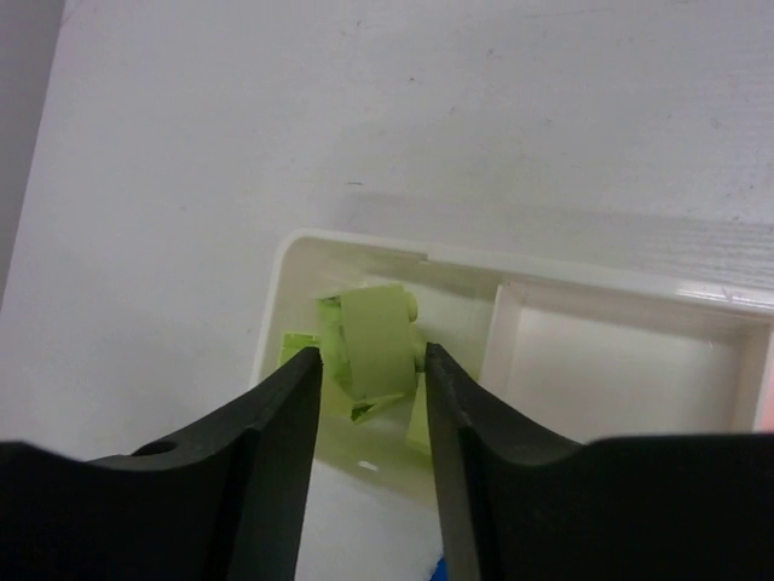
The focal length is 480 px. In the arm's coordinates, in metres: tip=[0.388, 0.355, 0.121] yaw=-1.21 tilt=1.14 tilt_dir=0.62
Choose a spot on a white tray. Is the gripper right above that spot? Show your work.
White tray: at (598, 351)
Spot straight below the gripper: (394, 358)
Offset right in the image ≈ 0.056 m
Offset up in the image ≈ 0.004 m
Image right, in the arm's axes = (cos(yaw), sin(yaw)) = (cos(-1.21), sin(-1.21)) = (0.353, -0.936)
Image up, in the arm's axes = (-sin(yaw), cos(yaw)) = (0.936, 0.353)
Move = offset right × image right + offset up × image up = 0.056 × (0.353, -0.936) + 0.004 × (0.936, 0.353) = (0.024, -0.051) m
New position = tip + move = (0.388, 0.355) + (0.024, -0.051) = (0.412, 0.304) m
Length of the move = √(0.024² + (-0.051)²) = 0.056 m
Lined up (within 0.02 m)? 0.056 ≥ 0.02, so no
